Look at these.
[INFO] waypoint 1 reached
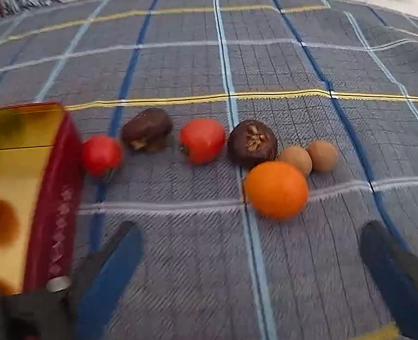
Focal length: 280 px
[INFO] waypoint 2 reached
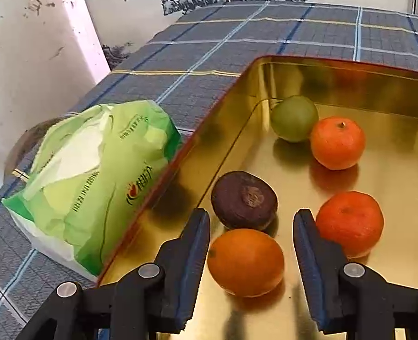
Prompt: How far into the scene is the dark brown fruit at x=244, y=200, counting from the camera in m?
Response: 0.160 m.

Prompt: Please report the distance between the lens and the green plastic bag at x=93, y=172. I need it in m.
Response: 0.161 m.

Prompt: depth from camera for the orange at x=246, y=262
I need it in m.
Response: 0.124 m.

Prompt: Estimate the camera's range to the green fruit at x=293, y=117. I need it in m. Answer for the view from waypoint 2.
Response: 0.200 m.

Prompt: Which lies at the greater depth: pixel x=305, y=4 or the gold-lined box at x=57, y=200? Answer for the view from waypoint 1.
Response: Pixel x=305, y=4.

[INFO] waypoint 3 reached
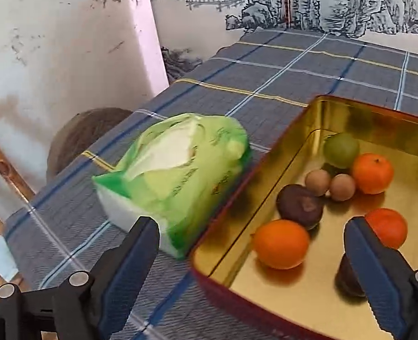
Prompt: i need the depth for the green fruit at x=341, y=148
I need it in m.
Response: 0.245 m.

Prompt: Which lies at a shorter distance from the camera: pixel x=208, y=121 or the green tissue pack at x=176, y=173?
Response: The green tissue pack at x=176, y=173.

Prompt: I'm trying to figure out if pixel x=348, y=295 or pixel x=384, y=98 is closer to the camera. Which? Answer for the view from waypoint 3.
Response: Pixel x=348, y=295.

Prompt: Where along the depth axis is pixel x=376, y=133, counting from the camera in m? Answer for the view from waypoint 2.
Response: 0.205 m.

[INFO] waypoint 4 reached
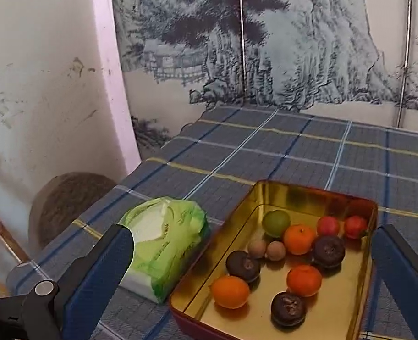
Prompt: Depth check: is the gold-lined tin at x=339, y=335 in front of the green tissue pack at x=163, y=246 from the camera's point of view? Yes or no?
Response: Yes.

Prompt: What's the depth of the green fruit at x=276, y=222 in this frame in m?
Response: 0.353 m.

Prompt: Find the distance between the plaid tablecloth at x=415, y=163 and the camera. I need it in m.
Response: 0.458 m.

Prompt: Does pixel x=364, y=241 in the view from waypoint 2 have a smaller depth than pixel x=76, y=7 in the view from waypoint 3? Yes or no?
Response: Yes.

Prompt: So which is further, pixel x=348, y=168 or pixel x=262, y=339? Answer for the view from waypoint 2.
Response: Pixel x=348, y=168.

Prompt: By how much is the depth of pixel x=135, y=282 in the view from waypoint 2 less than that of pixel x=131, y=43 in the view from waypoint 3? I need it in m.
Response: 0.879 m.

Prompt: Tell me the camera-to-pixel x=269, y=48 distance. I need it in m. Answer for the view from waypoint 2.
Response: 0.361 m.

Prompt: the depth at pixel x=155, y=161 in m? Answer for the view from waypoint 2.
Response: 0.196 m.

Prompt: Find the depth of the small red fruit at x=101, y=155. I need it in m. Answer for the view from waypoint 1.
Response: 0.189 m.

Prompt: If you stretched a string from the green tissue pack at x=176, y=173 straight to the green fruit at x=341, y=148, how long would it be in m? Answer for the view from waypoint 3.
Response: 0.154 m.

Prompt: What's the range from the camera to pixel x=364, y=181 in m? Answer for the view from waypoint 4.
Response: 0.442 m.

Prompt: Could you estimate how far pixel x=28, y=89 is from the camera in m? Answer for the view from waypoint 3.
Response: 0.697 m.

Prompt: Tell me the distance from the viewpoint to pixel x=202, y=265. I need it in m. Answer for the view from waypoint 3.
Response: 0.187 m.

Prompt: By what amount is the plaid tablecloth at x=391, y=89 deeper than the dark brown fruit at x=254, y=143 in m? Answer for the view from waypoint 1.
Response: 0.069 m.

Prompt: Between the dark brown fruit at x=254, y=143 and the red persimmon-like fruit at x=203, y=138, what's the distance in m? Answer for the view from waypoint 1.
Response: 0.036 m.

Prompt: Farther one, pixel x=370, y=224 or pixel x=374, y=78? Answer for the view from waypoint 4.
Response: Pixel x=374, y=78.

